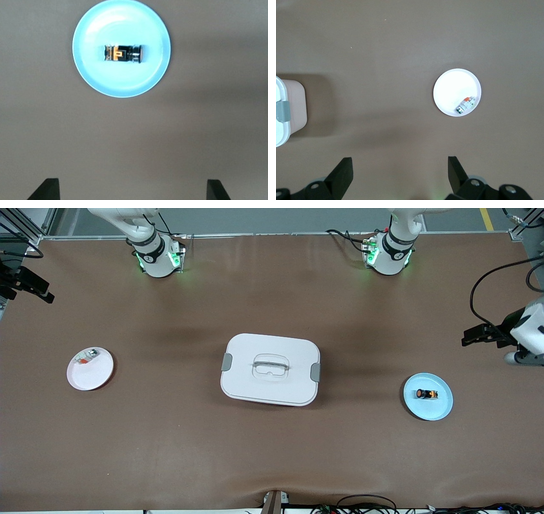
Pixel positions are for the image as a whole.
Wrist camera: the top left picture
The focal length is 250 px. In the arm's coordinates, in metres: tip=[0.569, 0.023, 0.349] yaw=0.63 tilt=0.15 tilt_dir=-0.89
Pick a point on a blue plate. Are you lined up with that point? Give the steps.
Blue plate: at (95, 71)
Where the gripper would land: (141, 89)
Offset right in the image ≈ -0.091 m
Offset up in the image ≈ 0.039 m
Image right, in the arm's axes = (cos(yaw), sin(yaw)) = (cos(0.63), sin(0.63)) = (0.808, 0.589)
Image up, in the arm's axes = (-sin(yaw), cos(yaw)) = (-0.589, 0.808)
Move = offset right × image right + offset up × image up = -0.091 × (0.808, 0.589) + 0.039 × (-0.589, 0.808) = (-0.096, -0.022) m
Goal = tip + move = (0.569, 0.023) + (-0.096, -0.022) = (0.473, 0.001) m
Distance to move = √((-0.096)² + (-0.022)²) = 0.098 m
Lined up (within 0.02 m)? 0.098 ≥ 0.02, so no
